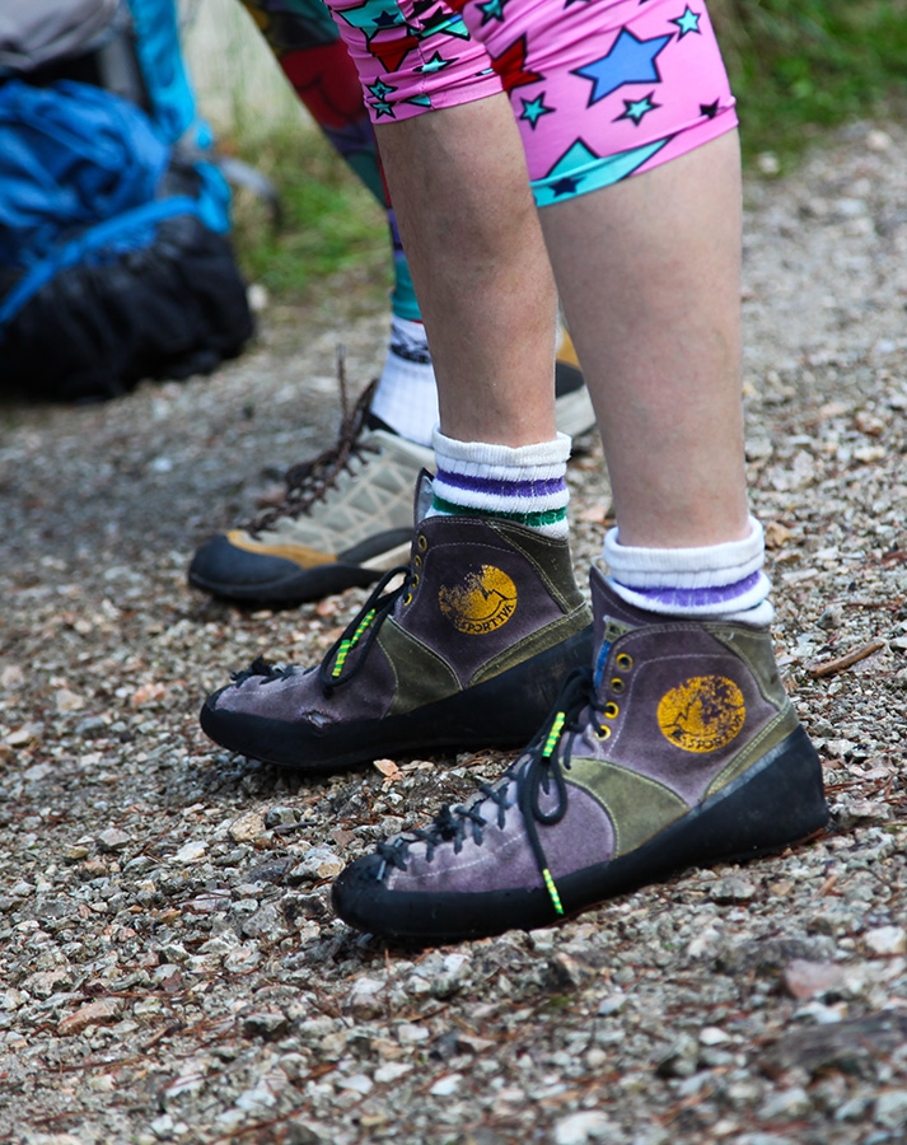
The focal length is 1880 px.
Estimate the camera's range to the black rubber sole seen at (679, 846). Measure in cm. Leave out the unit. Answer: 100.0
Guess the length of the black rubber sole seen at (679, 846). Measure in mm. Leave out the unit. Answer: 257
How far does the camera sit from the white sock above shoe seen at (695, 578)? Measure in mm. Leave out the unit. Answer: 961
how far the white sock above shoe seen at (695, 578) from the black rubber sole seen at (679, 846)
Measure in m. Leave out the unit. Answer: 0.148
